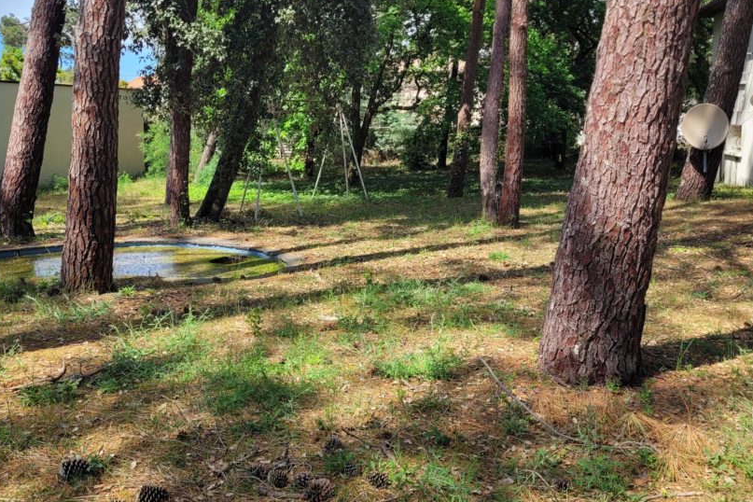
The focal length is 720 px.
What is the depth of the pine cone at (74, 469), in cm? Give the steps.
Edges: (58, 469), (90, 469)
Physical size ≈ 14.2 cm
Size in pixels = 90 − 58 = 32 px
Distance from the camera = focal length × physical size / size in pixels = 720 × 14.2 / 32 = 319.5 cm
